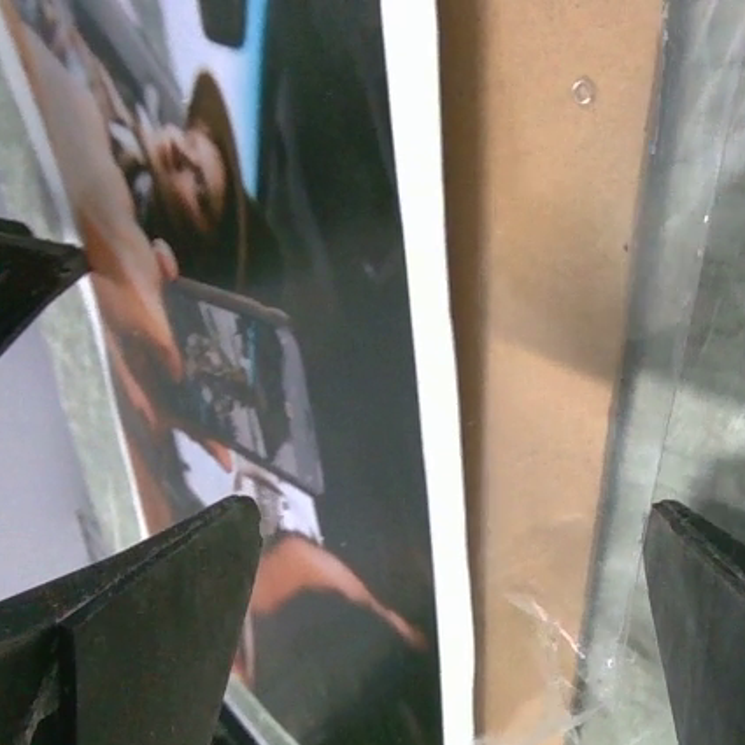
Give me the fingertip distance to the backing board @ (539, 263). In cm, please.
The fingertips are 5.5 cm from the backing board @ (539, 263).

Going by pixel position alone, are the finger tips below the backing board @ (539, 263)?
Yes.

